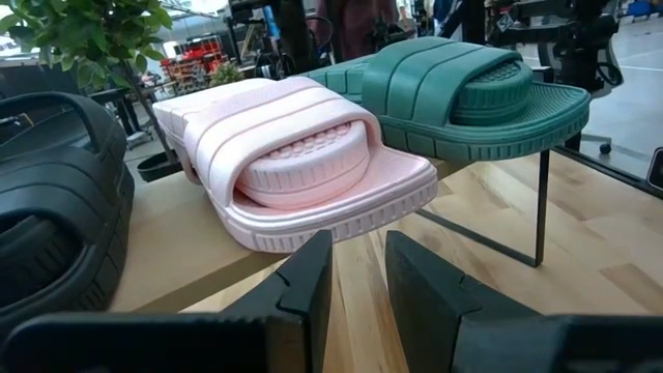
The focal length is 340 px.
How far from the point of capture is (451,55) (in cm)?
23.3

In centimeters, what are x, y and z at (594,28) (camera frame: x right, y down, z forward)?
(56.3, -34.8, 71.7)

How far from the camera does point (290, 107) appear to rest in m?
0.180

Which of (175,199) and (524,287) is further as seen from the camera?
(524,287)

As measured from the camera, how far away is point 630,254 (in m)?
0.305

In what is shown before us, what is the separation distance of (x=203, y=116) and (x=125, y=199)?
0.387 ft

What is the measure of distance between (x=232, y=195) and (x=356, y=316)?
211 mm

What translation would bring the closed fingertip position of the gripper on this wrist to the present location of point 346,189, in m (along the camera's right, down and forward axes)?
(-0.004, -0.019, 0.049)

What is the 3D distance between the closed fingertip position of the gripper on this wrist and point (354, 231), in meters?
0.031

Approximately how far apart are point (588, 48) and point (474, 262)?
2.259 ft

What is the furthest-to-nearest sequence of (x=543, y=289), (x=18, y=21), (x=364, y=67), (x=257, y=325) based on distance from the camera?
(x=18, y=21) → (x=543, y=289) → (x=364, y=67) → (x=257, y=325)

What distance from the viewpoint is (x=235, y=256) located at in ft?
0.558

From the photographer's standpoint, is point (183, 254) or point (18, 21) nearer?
point (183, 254)

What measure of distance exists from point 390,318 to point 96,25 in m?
0.512

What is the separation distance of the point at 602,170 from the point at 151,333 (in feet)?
1.812

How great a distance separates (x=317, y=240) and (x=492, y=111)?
16.0cm

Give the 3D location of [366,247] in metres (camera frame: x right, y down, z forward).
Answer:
(0.039, 0.070, 0.407)

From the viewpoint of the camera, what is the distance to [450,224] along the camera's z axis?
1.326 feet

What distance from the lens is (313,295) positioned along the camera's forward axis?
6.5 cm

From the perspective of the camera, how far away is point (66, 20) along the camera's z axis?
0.417 meters

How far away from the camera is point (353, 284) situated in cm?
35.5

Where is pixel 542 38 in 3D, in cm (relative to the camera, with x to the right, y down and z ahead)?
(49.3, -35.6, 78.4)

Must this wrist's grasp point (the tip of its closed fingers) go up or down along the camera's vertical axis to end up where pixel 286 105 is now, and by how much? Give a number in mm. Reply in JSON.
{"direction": "up", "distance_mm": 65}

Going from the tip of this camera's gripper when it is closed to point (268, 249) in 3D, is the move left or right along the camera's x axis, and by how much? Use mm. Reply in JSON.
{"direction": "left", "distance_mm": 40}

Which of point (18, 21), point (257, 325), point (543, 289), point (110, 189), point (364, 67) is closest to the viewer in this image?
point (257, 325)

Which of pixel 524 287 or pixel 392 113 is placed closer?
pixel 392 113

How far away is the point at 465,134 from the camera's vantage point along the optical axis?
195 mm
